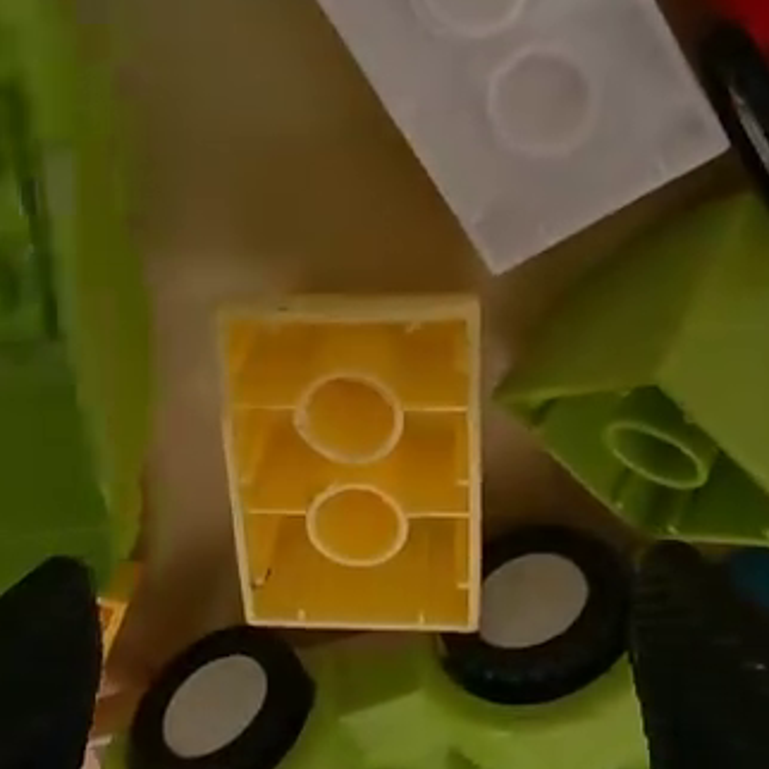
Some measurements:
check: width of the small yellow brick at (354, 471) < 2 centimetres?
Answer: No.
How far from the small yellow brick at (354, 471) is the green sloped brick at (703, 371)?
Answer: 4.6 centimetres.
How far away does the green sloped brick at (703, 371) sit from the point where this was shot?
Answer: 10.6 centimetres.
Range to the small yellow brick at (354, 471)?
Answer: 12.3 centimetres.
